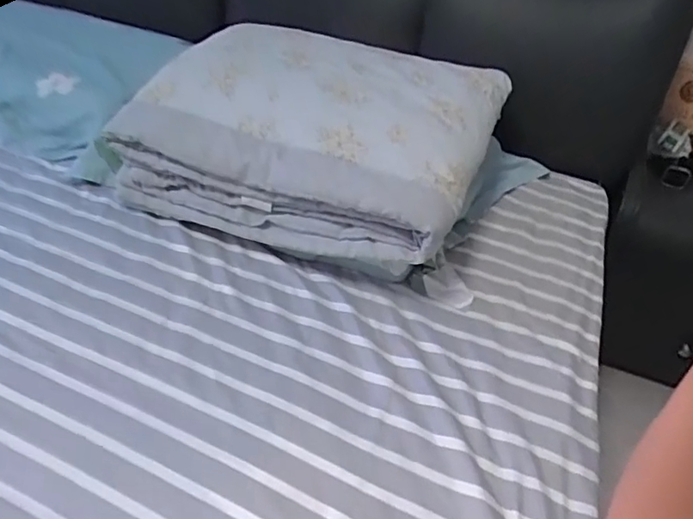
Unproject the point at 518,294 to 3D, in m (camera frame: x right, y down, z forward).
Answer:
(0.256, 0.052, 0.823)

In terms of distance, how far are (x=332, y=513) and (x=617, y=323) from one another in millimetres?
748

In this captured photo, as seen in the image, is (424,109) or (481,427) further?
(424,109)

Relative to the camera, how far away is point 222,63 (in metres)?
0.910

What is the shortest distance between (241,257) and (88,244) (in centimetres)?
24.0

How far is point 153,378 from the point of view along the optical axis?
69.4 centimetres

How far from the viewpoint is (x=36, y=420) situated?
64.1 centimetres

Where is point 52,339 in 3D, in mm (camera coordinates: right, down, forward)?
(-385, 105, 725)

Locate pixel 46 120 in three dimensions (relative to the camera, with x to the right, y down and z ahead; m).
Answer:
(-0.563, -0.261, 1.042)

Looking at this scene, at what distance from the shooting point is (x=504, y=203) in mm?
979

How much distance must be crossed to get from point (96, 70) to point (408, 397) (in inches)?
35.54

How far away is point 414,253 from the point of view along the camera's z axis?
71.2cm

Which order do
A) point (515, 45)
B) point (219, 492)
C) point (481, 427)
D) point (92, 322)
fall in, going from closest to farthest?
point (219, 492), point (481, 427), point (92, 322), point (515, 45)

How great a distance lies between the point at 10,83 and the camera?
107.5 cm

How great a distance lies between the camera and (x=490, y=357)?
2.395 feet

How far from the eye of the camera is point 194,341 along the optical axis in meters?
0.733

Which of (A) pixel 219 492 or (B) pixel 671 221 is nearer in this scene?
(A) pixel 219 492

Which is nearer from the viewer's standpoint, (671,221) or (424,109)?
(424,109)

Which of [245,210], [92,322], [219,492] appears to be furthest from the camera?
[245,210]

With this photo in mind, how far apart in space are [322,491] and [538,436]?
0.852ft

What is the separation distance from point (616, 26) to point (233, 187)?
2.805ft

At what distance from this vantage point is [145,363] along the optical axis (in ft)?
2.338

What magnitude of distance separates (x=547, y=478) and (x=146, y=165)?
2.273 feet
